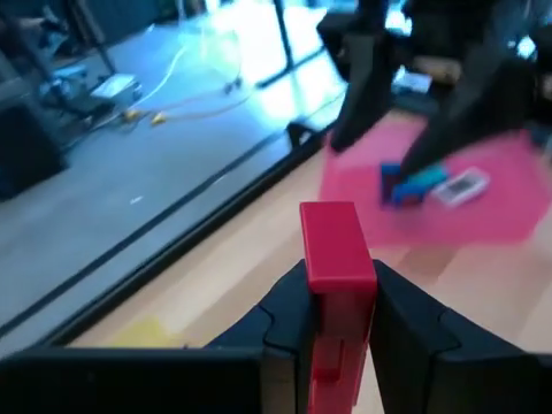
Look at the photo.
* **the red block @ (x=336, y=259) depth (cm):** 9
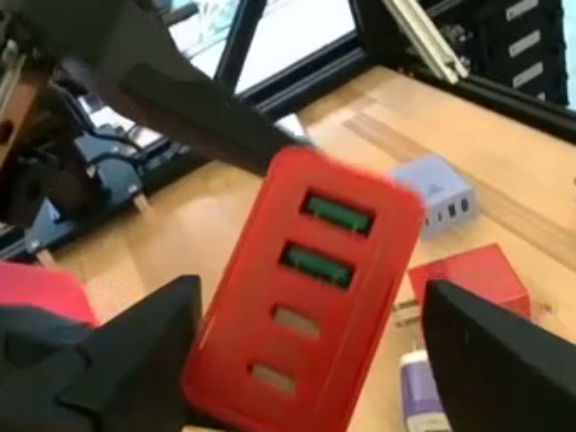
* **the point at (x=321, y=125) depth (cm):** 56
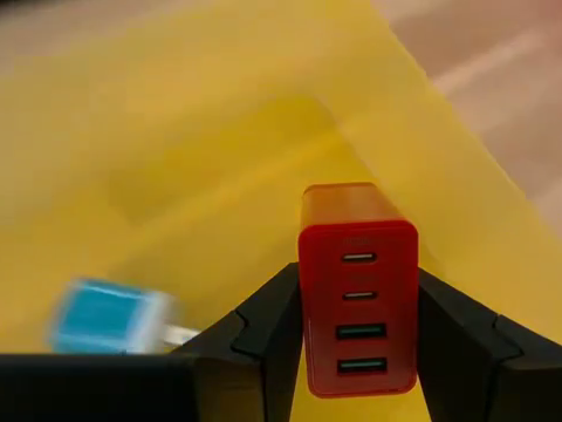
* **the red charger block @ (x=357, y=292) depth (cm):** 9
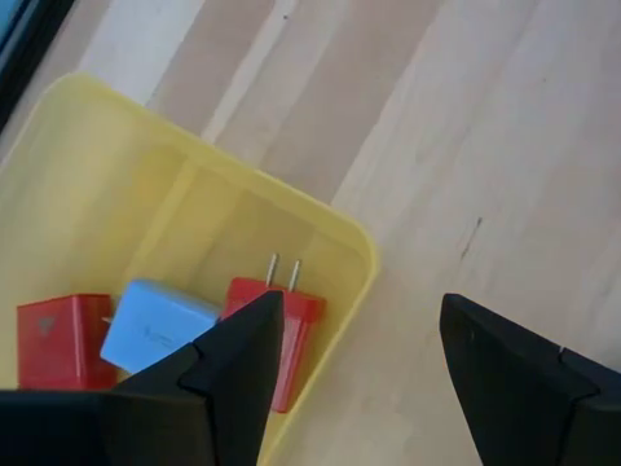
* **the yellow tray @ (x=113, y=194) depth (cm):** 27
